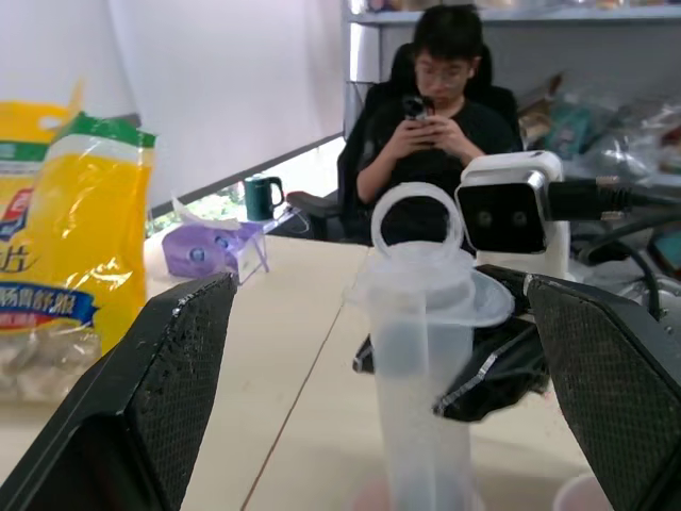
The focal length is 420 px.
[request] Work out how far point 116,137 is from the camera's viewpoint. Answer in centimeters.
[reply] 40.0
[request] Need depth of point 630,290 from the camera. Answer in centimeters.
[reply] 24.4
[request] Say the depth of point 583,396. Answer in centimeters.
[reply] 7.8
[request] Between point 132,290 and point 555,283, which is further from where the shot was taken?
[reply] point 132,290
